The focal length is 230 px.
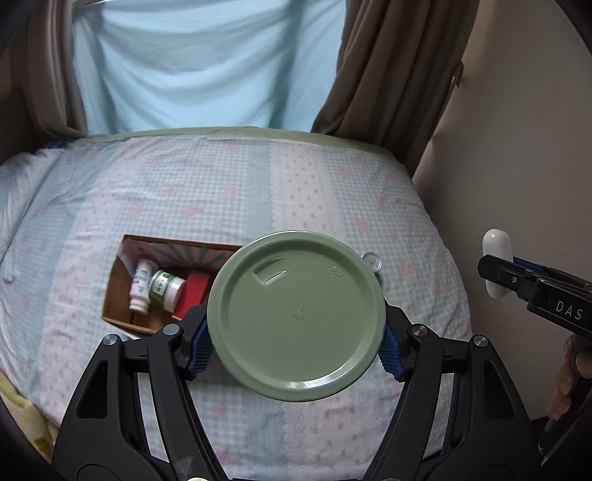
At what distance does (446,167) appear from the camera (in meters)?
0.747

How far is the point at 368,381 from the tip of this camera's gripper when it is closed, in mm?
366

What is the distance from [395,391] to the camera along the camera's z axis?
32.8 cm

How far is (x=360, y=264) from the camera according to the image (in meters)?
0.087

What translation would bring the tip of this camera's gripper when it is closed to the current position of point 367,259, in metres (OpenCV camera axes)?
(0.159, 0.037, 0.352)

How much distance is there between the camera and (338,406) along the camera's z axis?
310mm

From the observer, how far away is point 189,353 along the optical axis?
0.208 ft

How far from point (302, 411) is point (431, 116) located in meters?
1.017

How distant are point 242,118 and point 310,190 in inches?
23.26

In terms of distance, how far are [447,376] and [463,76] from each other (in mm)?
993

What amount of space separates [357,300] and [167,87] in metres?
1.100

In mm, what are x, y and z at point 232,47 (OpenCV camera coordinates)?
(-253, -718, 681)

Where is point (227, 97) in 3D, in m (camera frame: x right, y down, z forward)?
(-0.298, -0.566, 0.854)

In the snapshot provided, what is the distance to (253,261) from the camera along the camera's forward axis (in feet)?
0.278

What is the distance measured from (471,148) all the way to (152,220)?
103.0cm

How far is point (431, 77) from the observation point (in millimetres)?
625

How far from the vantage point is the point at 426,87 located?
26.28 inches

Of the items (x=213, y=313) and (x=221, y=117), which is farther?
(x=221, y=117)

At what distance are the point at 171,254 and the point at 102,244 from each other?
243mm

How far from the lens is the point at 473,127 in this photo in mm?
576

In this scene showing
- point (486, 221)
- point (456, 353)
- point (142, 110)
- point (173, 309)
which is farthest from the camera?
point (142, 110)

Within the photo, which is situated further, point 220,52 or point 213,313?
point 220,52

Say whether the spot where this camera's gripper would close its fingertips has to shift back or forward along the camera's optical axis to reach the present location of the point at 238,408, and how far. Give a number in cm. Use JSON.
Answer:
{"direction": "forward", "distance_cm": 15.6}

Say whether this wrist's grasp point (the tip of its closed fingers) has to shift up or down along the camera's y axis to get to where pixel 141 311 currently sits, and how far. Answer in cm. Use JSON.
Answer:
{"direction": "down", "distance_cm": 12.2}

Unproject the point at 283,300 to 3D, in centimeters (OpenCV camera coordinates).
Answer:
(-0.4, 2.7, 7.9)

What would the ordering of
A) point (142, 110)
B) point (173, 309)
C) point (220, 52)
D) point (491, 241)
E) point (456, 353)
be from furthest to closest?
1. point (142, 110)
2. point (220, 52)
3. point (173, 309)
4. point (491, 241)
5. point (456, 353)

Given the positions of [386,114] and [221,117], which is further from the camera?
[221,117]
